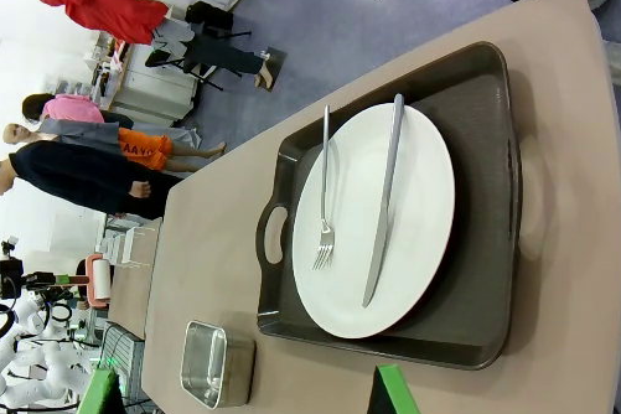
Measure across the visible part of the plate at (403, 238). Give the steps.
Actual size ≈ 25.3 cm
Opposite edges: (342, 338), (402, 105)
Size in pixels = √((402 - 342)² + (338 - 105)²) = 241 px
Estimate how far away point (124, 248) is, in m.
2.375
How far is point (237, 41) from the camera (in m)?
3.563
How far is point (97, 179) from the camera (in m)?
2.261
